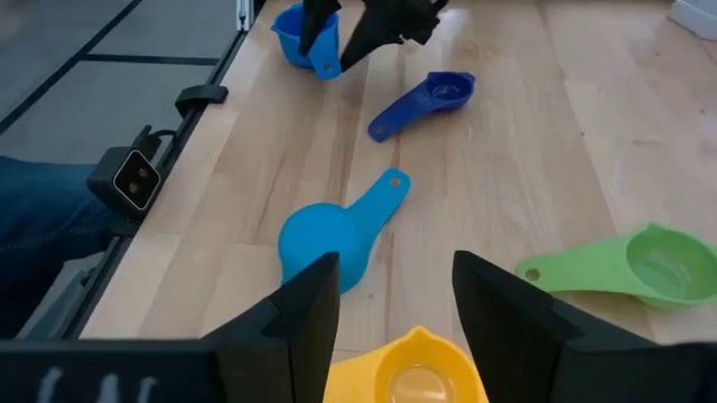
In the image, which direction should the green measuring cup at (653, 263) be nudged to increase its distance from the blue cup at (322, 61), left or right?
Answer:
right
Which direction should a lid resting on the yellow cup at (419, 371) be shifted in the image to cover the green measuring cup at (653, 263) instead, right or left?
Answer:
right
A shout from the camera bounces off each object. Which of the yellow cup at (419, 371) or the blue cup at (322, 61) sends its echo back slower?
Answer:
the blue cup
If a right-to-left scan line sweeps across the photo, does it pass the gripper after or before the blue cup at (322, 61)?
Answer:
before
